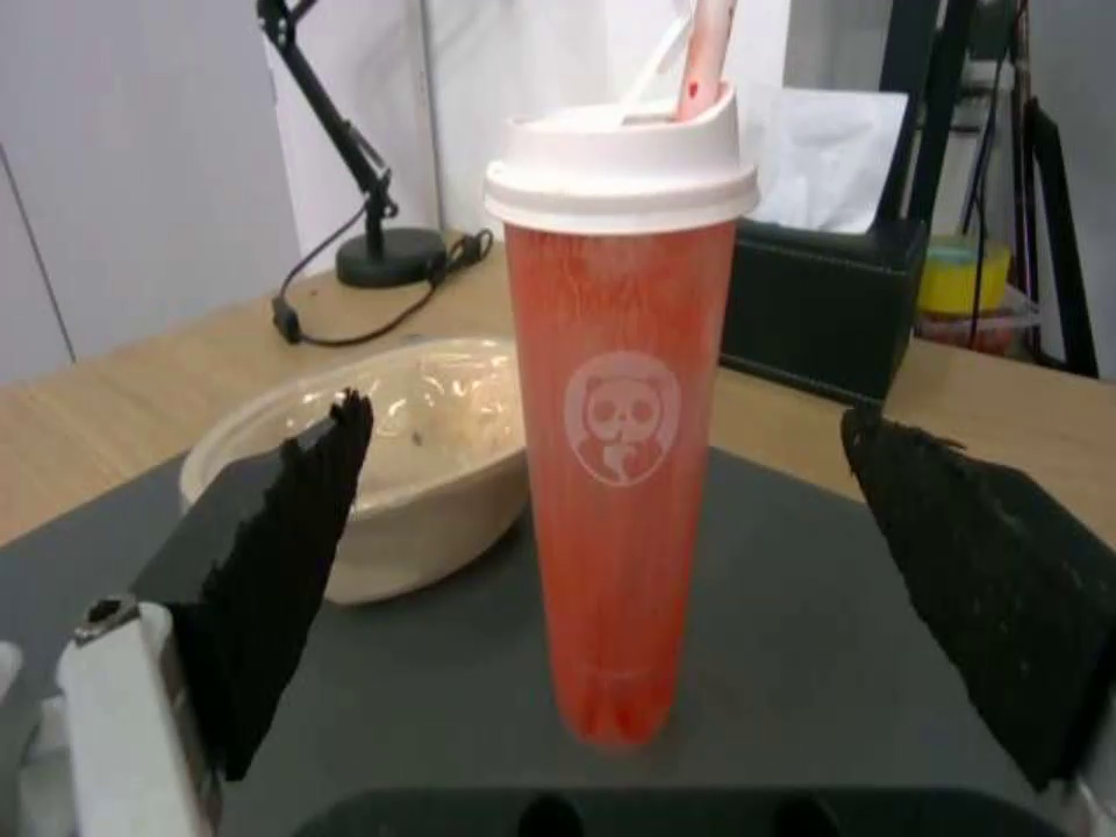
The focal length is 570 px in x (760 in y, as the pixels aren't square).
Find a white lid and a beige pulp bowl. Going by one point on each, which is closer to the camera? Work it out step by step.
White lid: at (579, 172), depth: about 16.1 cm
Beige pulp bowl: at (443, 478), depth: about 25.5 cm
Depths: 16.1 < 25.5
Closer: white lid
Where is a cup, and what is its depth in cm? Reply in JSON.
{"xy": [617, 213], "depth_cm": 15.3}
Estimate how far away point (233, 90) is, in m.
0.984
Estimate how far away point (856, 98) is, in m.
0.467
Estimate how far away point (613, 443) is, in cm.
17.9
